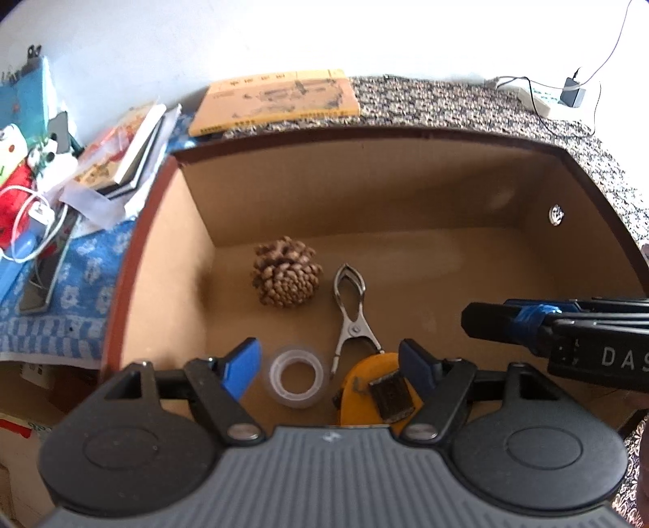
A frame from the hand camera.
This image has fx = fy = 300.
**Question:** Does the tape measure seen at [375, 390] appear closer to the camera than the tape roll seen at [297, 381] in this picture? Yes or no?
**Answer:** Yes.

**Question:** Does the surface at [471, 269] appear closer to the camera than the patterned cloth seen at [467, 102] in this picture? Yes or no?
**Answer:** Yes.

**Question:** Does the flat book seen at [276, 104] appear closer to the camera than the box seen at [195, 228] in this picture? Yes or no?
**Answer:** No.

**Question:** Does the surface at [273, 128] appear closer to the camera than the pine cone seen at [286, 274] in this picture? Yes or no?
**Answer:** No.

